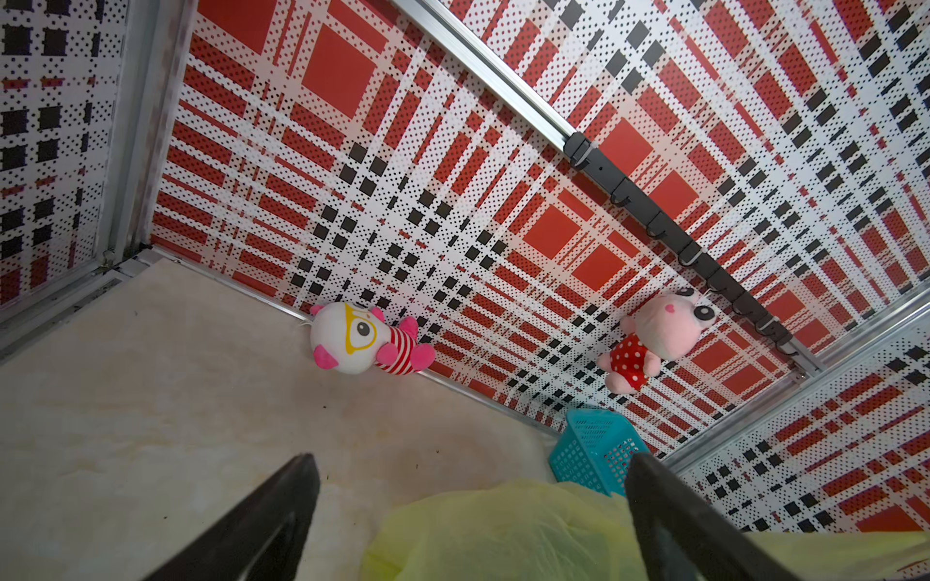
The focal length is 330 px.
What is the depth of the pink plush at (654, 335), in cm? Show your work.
True size ≈ 18.5 cm
Edge pixels: (607, 373), (696, 303)
Apparent size = √((696 - 607)² + (373 - 303)²) = 113 px
Depth = focal length · true size / apparent size = 330 · 18.5 / 113 = 54.0 cm
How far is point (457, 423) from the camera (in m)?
0.591
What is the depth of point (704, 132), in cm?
46.0
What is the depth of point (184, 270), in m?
0.475
